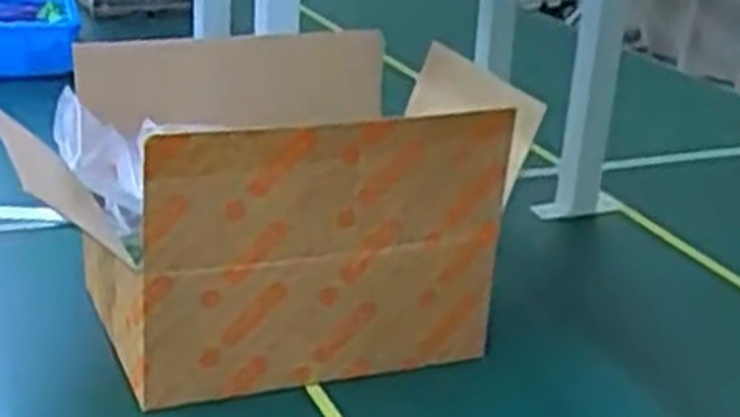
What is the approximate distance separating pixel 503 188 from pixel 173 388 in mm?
270

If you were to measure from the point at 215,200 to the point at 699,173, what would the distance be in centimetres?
67.8

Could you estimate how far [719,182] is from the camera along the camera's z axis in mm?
1221

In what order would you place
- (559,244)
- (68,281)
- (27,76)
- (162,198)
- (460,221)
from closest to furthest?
(162,198)
(460,221)
(68,281)
(559,244)
(27,76)

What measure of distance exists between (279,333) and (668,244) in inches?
16.98

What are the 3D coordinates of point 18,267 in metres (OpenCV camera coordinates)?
(-0.303, 0.051, 0.967)

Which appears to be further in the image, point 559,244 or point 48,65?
point 48,65

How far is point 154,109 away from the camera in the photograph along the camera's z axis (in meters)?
0.970

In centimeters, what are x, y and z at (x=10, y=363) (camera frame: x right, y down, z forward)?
(-26.2, 11.3, 81.7)

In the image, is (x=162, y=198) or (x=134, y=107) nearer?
(x=162, y=198)

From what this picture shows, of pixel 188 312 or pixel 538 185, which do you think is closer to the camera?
pixel 188 312

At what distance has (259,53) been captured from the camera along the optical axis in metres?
0.952

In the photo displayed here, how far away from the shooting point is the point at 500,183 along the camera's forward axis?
2.669 ft

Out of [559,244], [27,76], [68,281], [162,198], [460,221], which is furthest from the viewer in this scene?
[27,76]

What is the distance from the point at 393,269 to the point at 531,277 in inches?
8.67

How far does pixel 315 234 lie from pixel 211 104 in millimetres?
257

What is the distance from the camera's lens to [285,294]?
0.782 meters

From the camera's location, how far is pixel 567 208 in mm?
1162

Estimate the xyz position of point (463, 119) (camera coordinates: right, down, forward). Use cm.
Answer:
(6.4, -6.1, 78.6)

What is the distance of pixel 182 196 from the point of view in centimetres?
71.5

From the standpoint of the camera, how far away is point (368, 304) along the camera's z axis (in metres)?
0.811

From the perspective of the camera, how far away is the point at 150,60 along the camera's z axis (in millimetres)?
924

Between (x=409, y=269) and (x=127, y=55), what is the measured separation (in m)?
0.300
